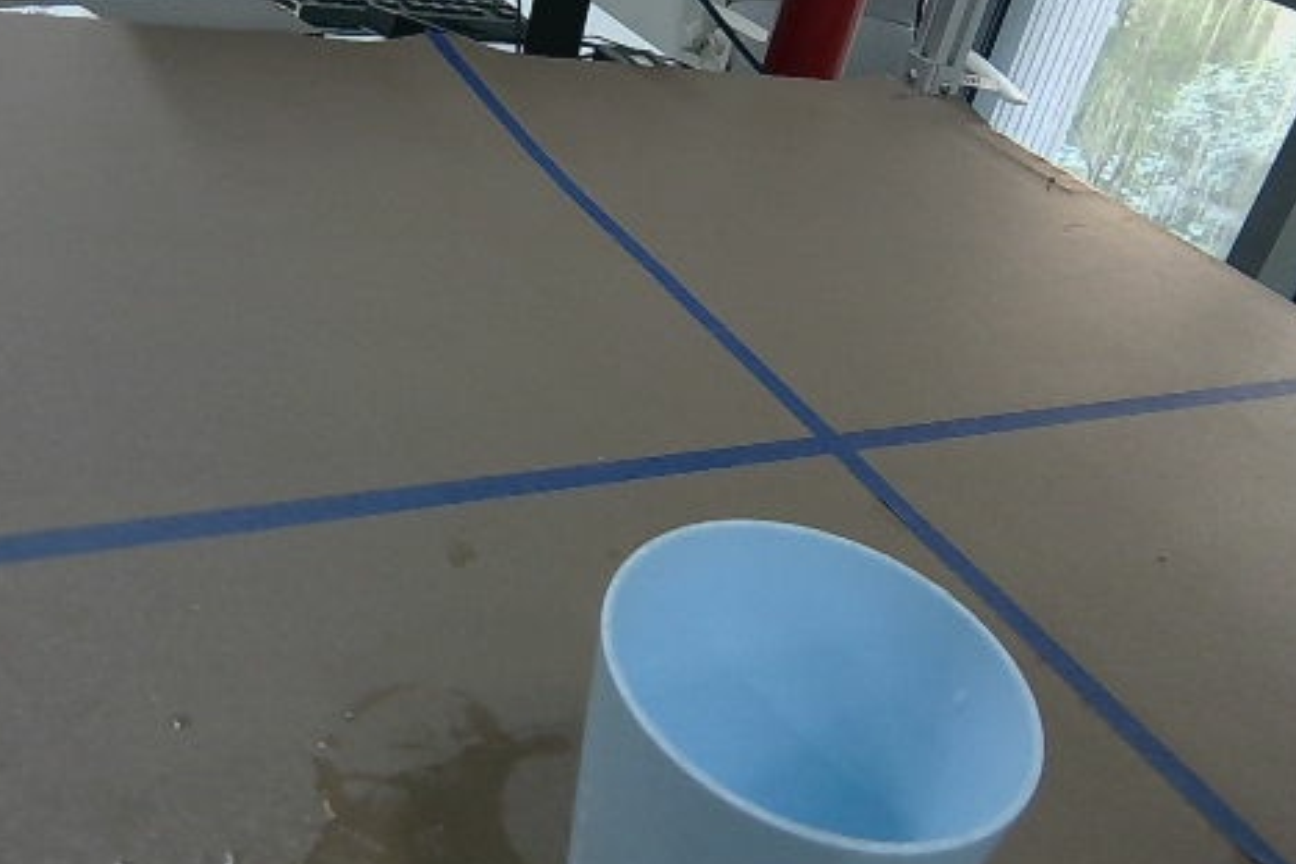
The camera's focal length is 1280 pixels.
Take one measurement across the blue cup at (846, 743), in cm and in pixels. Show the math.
True size: about 7.7 cm
Opposite edges: (582, 743), (1042, 743)
Size in pixels = 1042 - 582 = 460 px
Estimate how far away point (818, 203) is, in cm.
67.0
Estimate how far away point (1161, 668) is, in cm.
38.5
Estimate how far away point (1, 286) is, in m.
0.410
